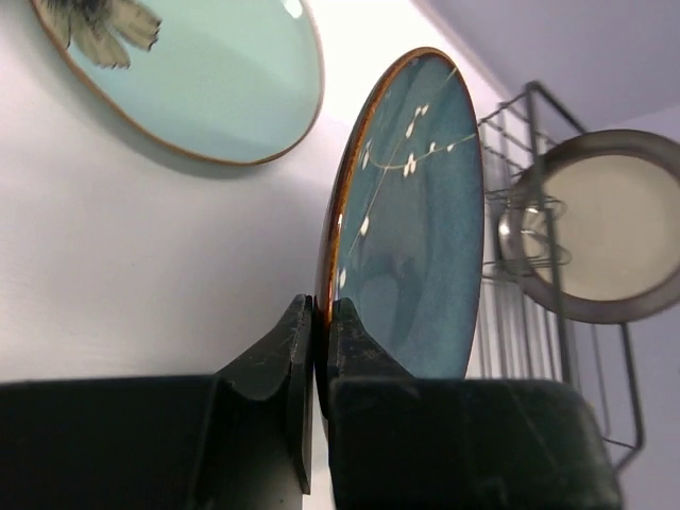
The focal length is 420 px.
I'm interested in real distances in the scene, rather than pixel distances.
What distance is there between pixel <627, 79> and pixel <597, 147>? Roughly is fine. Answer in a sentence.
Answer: I'd say 10in.
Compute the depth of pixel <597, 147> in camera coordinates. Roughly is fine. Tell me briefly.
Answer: Estimated at 19in.
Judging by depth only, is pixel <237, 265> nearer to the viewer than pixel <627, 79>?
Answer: Yes
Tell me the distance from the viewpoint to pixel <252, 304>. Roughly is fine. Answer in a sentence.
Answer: I'd estimate 11in.
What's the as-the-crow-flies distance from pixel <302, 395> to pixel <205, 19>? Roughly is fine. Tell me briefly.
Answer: Roughly 11in.
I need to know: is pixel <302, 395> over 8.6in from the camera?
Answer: No
